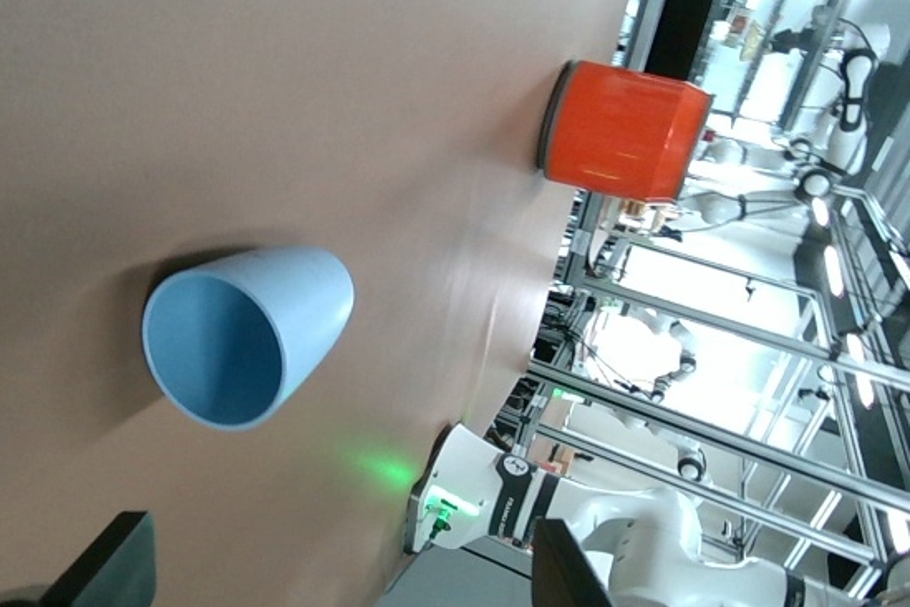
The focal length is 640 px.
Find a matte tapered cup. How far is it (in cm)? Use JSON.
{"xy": [241, 327], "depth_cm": 34.5}
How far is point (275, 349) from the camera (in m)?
0.351
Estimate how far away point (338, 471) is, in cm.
61.3
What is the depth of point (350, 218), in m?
0.464
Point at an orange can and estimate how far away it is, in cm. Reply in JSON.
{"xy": [620, 128], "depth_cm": 88.2}
